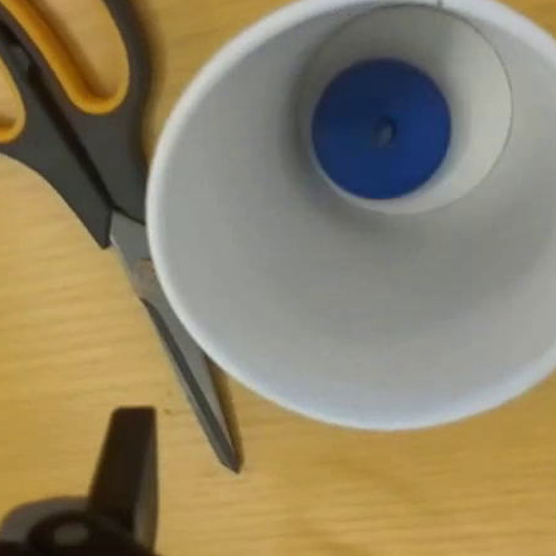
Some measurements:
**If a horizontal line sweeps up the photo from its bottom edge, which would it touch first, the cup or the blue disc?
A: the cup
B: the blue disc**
A

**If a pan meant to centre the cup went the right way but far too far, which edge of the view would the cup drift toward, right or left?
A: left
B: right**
A

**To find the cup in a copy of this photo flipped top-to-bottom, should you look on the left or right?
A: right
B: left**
A

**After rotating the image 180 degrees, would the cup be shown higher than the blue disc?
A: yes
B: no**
A

